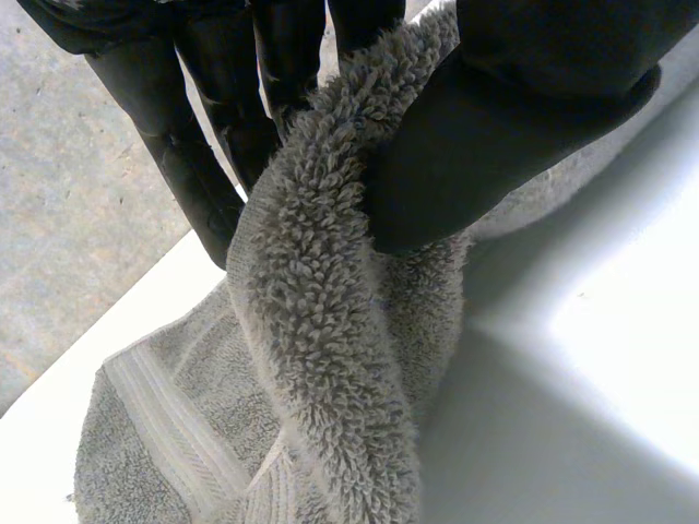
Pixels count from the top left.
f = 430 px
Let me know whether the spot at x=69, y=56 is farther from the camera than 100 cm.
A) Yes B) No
B
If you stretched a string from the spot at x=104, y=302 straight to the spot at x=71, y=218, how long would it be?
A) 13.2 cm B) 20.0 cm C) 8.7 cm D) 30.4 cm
A
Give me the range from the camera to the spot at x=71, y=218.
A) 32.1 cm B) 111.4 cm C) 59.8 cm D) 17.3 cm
C
